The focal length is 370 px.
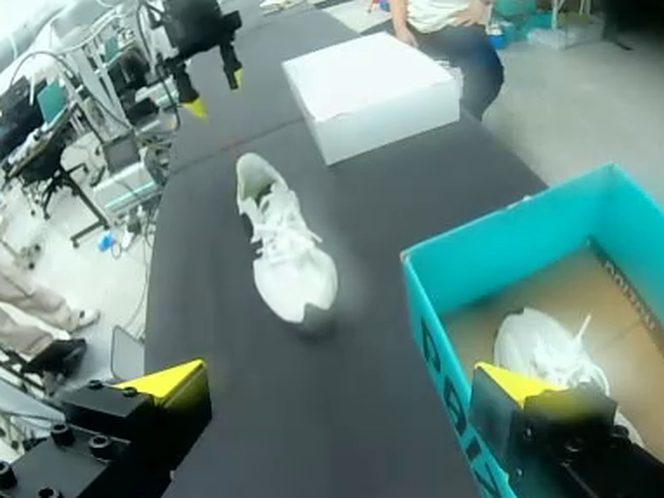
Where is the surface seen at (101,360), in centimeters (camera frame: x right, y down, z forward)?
(-83.6, 40.6, 109.5)

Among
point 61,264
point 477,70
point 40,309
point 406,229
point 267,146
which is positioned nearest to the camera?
point 406,229

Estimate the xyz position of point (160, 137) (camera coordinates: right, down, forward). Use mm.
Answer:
(-1257, -795, 2377)

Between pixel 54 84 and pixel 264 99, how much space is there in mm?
2245

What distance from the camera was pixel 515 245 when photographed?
370 mm

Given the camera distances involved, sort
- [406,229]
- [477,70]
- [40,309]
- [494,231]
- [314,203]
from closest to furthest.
[494,231] → [406,229] → [314,203] → [477,70] → [40,309]

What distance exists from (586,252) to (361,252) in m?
0.331

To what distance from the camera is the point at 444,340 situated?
26.0 centimetres

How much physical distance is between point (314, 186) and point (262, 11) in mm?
1845

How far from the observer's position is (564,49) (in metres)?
2.292

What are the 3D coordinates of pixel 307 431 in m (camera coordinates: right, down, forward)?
(-0.030, 0.214, 0.393)

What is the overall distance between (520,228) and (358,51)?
2.166 ft

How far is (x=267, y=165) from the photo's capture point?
58.3 cm

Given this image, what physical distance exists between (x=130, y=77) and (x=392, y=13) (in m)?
2.960

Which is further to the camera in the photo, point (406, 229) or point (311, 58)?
point (311, 58)

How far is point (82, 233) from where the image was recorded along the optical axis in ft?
7.143

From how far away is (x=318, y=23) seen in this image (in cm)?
139.0

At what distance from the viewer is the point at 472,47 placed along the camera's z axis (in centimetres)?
122.2

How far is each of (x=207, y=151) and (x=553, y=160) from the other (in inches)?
63.91

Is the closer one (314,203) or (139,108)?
(314,203)

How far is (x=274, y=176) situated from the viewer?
0.580 meters

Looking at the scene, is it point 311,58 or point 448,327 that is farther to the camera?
point 311,58

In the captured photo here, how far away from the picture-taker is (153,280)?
625mm
